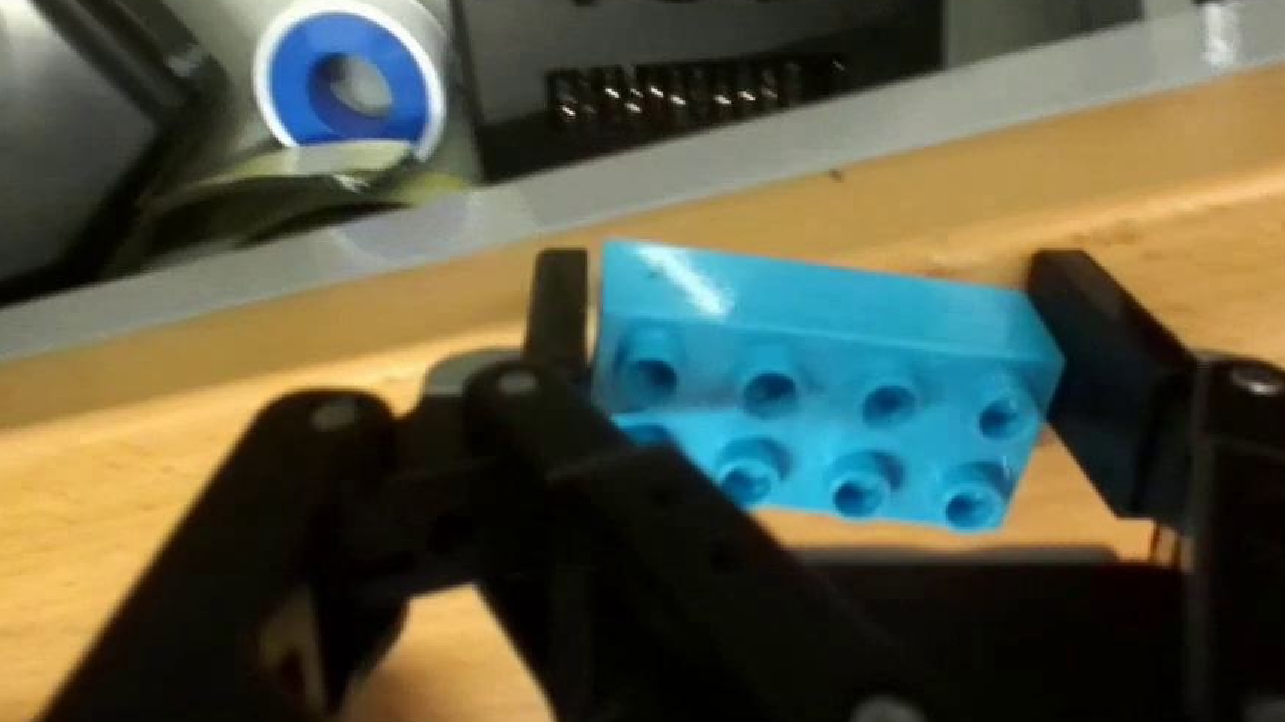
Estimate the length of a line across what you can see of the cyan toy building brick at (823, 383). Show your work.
Real size ≈ 3.6 cm
Edges: (807, 511), (838, 268)
Size in the image = √((838 − 807)² + (511 − 268)²) = 245 px
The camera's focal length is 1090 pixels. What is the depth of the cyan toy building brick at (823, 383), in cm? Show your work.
Depth = focal length × real size ÷ size in the image = 1090 × 3.6 ÷ 245 = 16.0 cm
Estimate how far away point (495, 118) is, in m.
0.31
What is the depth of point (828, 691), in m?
0.07
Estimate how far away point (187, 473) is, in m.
0.20
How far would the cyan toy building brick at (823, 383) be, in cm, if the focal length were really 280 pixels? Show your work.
Depth = focal length × real size ÷ size in the image = 280 × 3.6 ÷ 245 = 4.1 cm
